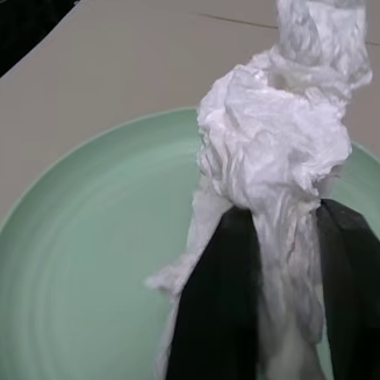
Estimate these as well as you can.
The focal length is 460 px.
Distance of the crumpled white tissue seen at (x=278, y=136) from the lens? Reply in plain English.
I'd estimate 11.5 centimeters.

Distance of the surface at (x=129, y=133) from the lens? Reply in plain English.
I'd estimate 25.1 centimeters.

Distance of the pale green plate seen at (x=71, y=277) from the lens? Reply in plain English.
I'd estimate 20.7 centimeters.

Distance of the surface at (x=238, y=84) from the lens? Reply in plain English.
I'd estimate 12.6 centimeters.

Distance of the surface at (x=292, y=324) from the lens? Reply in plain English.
I'd estimate 11.4 centimeters.

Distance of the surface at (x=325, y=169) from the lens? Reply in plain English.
I'd estimate 11.2 centimeters.

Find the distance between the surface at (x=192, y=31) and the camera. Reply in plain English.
It's about 37.2 centimeters away.

